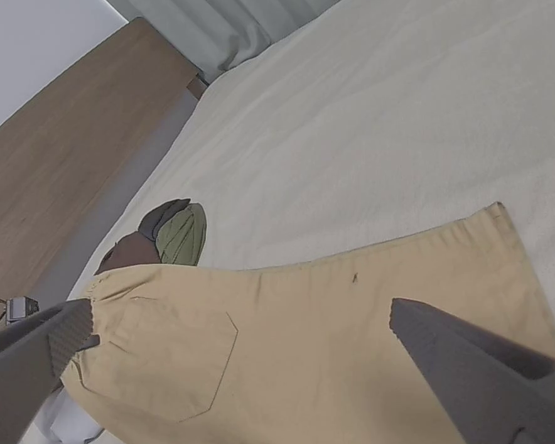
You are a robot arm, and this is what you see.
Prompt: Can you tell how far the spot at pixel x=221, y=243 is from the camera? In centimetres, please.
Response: approximately 53.2 centimeters

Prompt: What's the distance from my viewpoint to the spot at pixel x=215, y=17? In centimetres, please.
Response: approximately 112.5 centimeters

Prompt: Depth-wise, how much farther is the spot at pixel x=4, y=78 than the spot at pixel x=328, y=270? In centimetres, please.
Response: approximately 47.8 centimeters

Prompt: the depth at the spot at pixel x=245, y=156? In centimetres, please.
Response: approximately 67.2 centimeters

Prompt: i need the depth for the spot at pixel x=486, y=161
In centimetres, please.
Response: approximately 29.4 centimeters

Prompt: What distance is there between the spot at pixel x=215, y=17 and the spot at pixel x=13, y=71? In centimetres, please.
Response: approximately 81.6 centimeters

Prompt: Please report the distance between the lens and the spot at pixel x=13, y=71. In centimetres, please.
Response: approximately 83.8 centimeters

